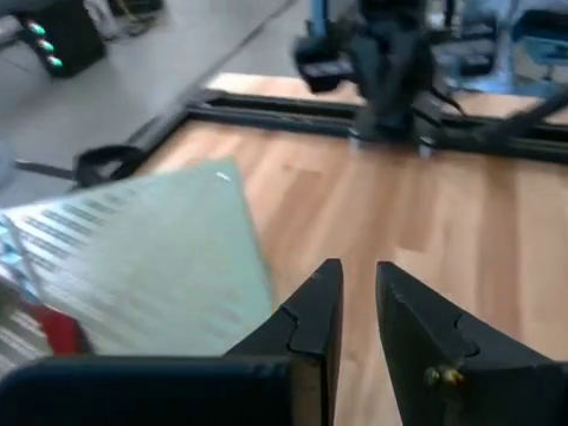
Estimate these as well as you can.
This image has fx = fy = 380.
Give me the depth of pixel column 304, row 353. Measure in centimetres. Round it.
6 cm.
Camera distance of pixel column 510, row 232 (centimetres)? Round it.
42 cm.
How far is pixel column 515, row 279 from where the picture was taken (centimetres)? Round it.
38 cm.
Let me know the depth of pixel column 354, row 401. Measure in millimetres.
320 mm.
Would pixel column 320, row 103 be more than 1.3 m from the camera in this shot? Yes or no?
No.
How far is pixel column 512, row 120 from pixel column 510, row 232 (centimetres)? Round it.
17 cm.
